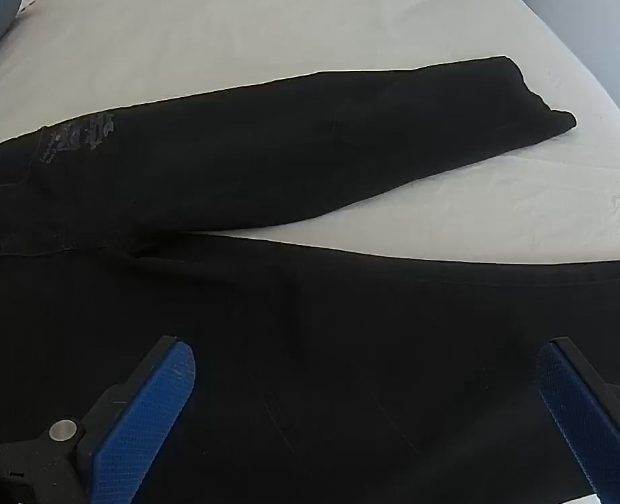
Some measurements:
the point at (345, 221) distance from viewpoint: 44.4 cm
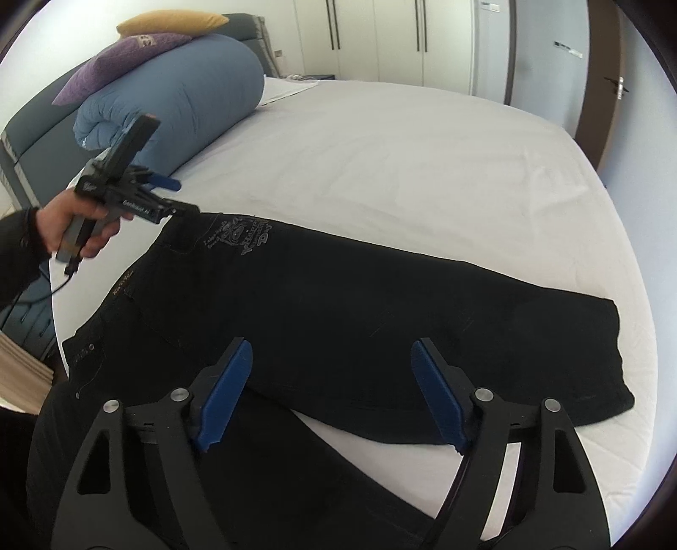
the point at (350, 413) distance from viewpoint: 26.6 cm
